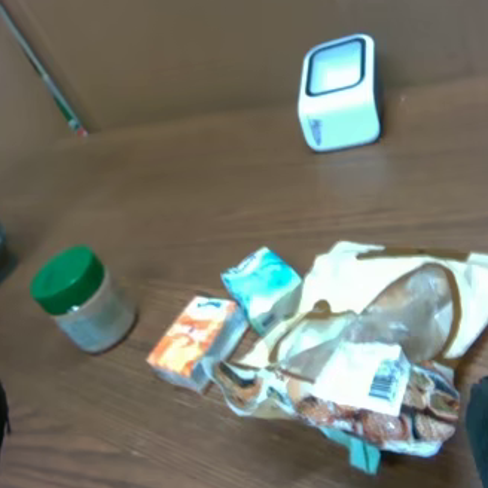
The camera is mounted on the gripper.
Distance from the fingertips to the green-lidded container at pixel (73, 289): 36 cm.
